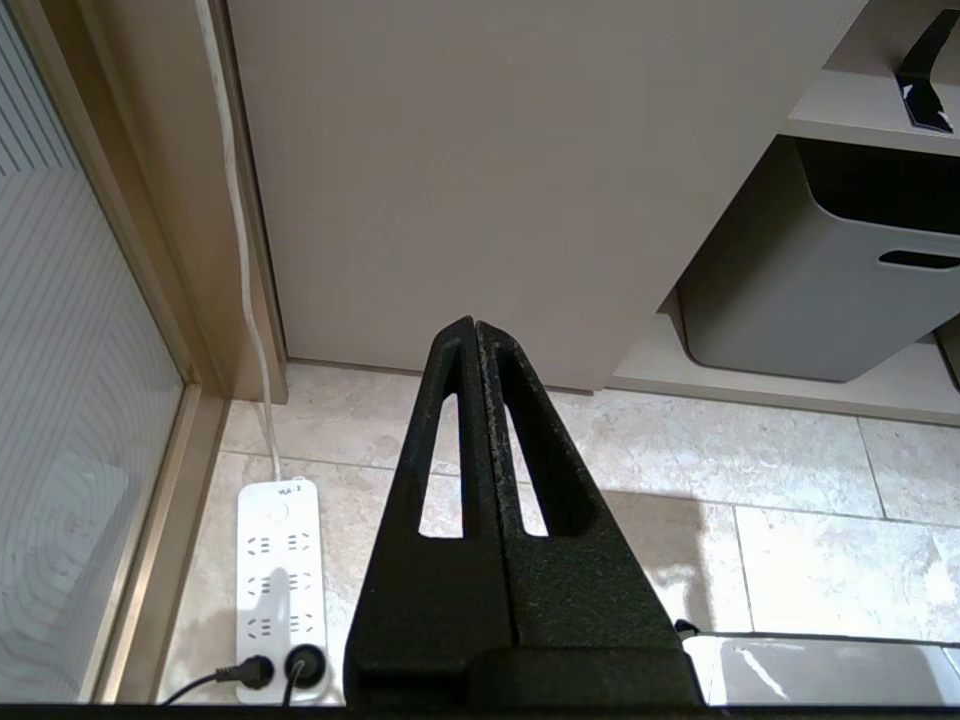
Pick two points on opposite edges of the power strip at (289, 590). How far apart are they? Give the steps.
Actual span ≈ 9.2 cm
Endpoints: (236, 590), (323, 590)
Apparent span = 323 − 236 = 87 px
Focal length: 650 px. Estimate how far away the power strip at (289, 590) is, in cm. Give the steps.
Distance = focal length × actual span / apparent span = 650 × 9.2 / 87 = 68.7 cm
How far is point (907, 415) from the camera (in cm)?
86.2
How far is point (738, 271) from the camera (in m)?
0.726
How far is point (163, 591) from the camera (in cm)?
65.8
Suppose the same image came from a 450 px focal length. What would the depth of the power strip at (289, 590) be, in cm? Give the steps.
Distance = focal length × actual span / apparent span = 450 × 9.2 / 87 = 47.6 cm
